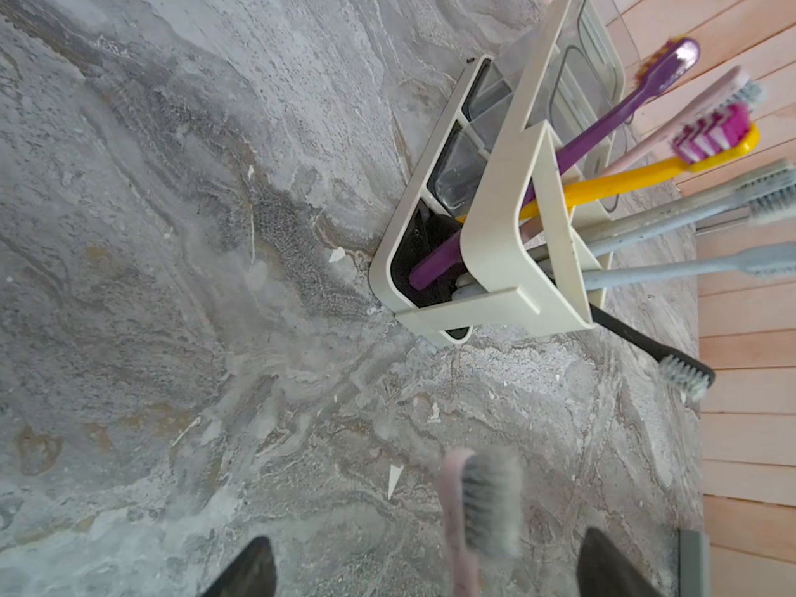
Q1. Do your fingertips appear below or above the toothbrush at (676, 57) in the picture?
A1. below

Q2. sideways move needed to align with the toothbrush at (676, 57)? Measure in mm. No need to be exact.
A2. right by 106 millimeters

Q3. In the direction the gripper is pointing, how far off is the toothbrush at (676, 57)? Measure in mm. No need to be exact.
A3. 145 millimeters

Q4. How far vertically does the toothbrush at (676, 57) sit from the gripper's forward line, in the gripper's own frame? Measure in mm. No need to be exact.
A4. up by 95 millimeters

